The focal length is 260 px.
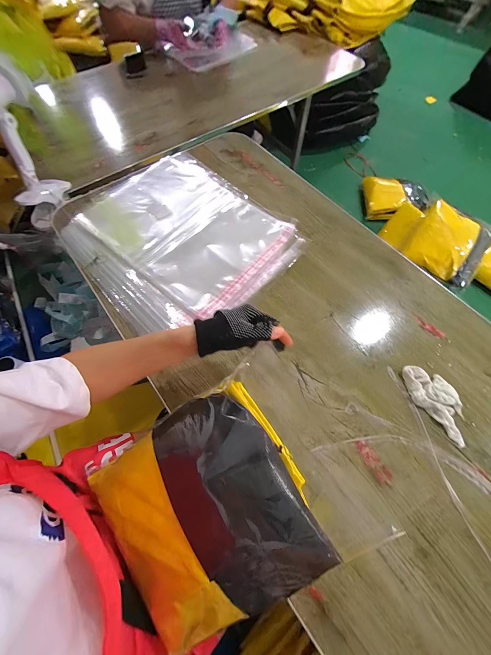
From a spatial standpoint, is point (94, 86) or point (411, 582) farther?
point (94, 86)

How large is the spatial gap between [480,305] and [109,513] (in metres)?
1.38

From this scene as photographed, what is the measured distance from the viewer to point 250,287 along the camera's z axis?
1.775 ft

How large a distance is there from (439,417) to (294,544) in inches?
12.86

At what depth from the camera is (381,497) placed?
38.2cm

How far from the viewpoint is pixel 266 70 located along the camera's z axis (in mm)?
978

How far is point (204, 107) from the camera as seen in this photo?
92.1 cm

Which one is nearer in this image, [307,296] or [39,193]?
[307,296]

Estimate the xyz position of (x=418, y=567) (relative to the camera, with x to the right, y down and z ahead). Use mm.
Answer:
(239, 332, 358)

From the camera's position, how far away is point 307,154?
146.6cm

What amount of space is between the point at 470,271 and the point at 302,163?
3.317 feet

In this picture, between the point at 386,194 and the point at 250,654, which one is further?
the point at 386,194

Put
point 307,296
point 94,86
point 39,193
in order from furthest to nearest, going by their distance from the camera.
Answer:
1. point 94,86
2. point 39,193
3. point 307,296

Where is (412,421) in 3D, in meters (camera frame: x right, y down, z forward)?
(0.282, 0.159, 0.435)

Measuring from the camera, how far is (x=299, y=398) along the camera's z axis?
1.488 ft

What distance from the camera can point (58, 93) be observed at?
0.93m

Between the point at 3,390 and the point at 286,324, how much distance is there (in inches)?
16.39

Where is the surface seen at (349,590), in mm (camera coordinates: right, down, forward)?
(140, 353, 347)

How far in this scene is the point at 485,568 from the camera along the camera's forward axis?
0.36 meters

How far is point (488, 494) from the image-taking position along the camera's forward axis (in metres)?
0.39

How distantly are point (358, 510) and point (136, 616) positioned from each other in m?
0.34

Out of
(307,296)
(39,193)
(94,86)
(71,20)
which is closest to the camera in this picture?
(307,296)

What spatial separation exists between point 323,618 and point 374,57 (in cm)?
206.9
